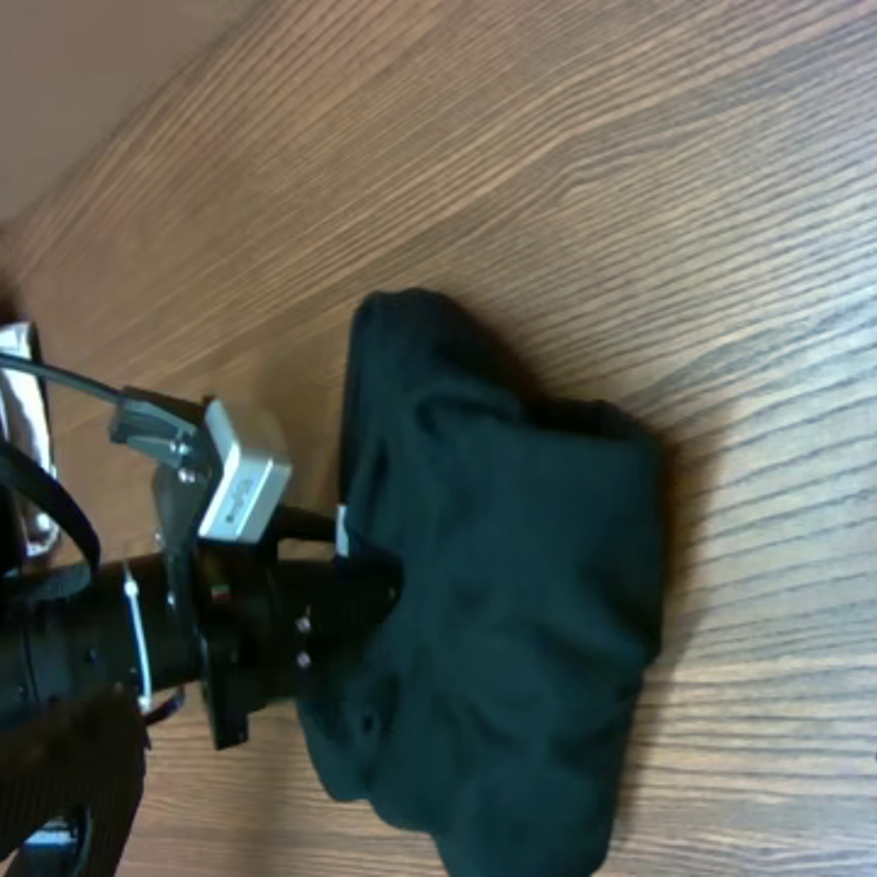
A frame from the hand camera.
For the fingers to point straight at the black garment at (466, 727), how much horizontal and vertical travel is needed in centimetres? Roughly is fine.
left 2 cm, down 18 cm
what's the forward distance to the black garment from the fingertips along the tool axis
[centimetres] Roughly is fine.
around 18 cm
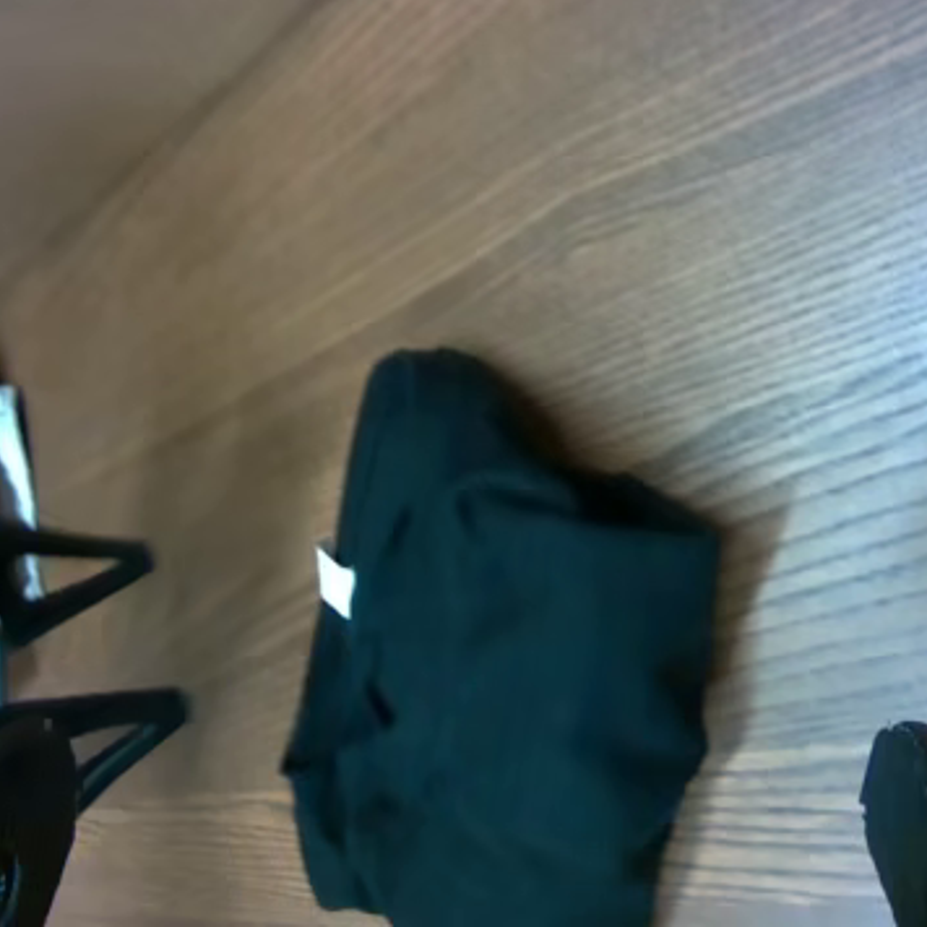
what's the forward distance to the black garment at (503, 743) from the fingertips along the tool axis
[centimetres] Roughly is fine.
around 15 cm
